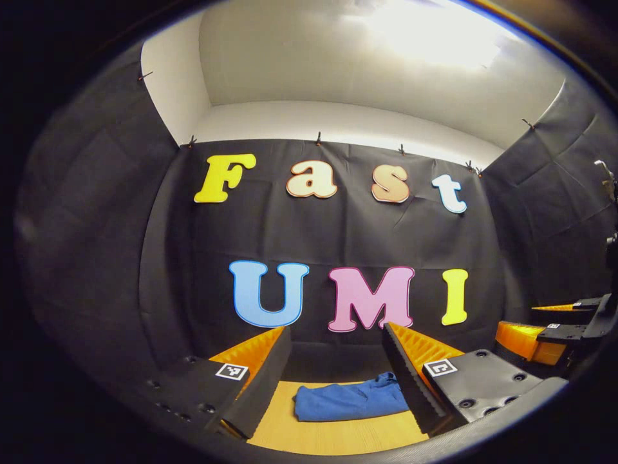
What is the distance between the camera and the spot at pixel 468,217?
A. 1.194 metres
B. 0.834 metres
B
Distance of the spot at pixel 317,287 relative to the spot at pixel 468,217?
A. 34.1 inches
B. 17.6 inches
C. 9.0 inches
A
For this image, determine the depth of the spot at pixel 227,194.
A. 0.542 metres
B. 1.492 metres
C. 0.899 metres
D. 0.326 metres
C
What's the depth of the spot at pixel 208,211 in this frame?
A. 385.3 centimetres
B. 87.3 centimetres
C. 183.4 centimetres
B
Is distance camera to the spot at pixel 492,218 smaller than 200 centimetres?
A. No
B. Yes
B
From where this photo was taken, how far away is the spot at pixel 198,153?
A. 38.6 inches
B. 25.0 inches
A
